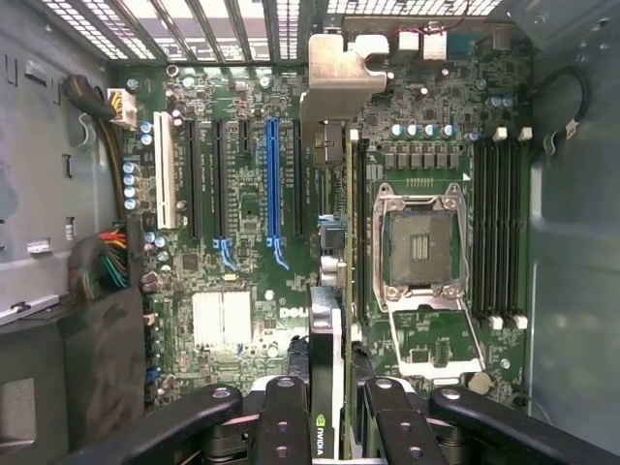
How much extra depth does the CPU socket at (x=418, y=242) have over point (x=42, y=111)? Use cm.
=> 9.4 cm behind.
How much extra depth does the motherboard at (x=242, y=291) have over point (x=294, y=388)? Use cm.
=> 20.0 cm behind.
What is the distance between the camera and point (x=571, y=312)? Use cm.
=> Its depth is about 26.7 cm.
